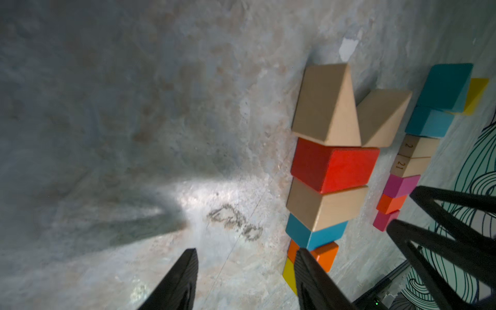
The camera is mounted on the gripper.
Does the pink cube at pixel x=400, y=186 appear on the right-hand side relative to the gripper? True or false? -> true
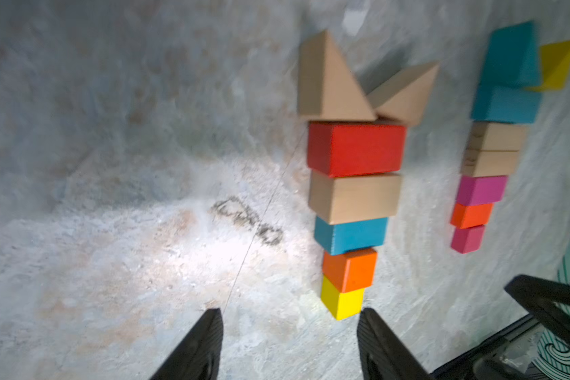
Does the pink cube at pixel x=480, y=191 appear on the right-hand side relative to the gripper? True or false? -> true
